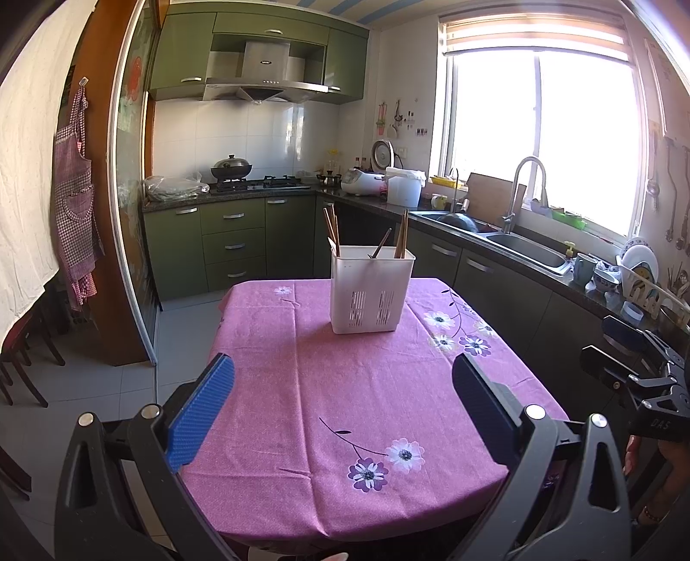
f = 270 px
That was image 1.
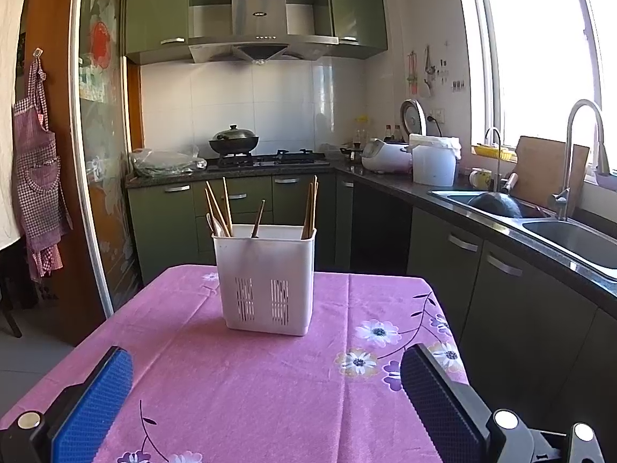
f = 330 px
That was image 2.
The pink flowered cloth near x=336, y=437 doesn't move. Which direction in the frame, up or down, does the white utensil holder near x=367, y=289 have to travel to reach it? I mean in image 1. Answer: down
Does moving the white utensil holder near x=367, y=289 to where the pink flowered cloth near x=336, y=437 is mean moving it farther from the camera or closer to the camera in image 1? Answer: closer
